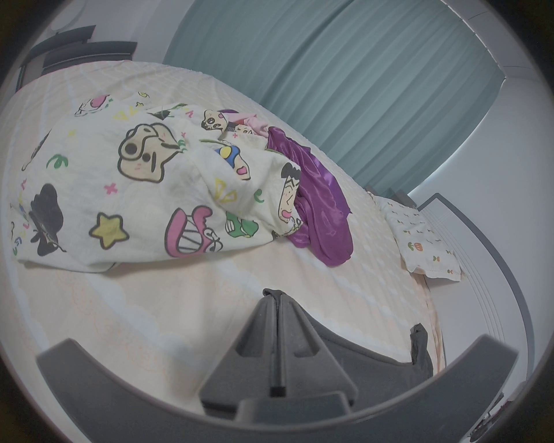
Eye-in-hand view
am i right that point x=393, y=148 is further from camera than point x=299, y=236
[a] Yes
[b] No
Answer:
a
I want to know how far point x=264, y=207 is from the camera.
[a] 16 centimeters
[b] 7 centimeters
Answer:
a
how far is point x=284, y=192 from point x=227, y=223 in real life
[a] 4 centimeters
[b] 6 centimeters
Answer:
b
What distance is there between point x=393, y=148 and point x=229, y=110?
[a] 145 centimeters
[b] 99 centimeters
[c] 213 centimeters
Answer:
a
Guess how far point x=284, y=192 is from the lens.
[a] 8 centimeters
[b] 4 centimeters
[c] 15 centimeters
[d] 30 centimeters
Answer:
c
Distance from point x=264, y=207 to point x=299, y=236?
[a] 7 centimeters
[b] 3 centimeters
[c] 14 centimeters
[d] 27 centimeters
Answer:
a
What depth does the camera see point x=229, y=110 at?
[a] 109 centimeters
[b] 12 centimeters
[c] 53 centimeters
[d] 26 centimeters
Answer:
d
